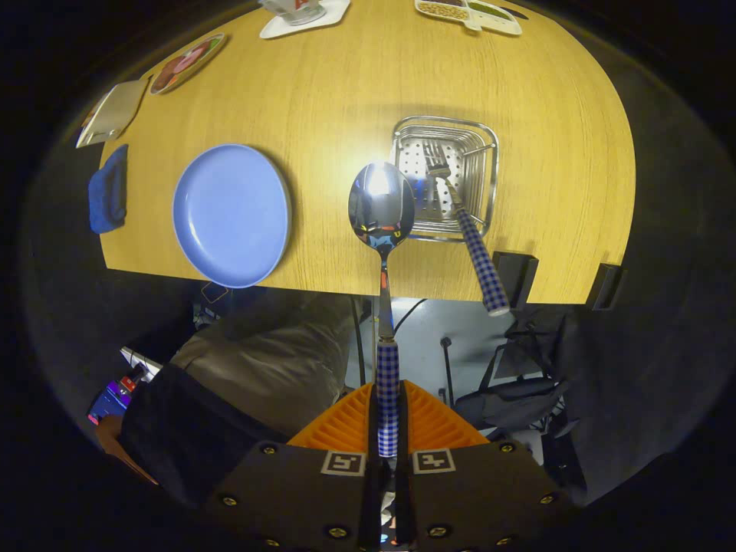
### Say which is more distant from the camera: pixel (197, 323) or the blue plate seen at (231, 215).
pixel (197, 323)

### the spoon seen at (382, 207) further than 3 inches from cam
yes

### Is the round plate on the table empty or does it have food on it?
The round plate is empty.

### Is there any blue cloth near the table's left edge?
yes, there is

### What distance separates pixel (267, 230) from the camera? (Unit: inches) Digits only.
11.9

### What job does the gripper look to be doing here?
putting cutlery into a metal basket

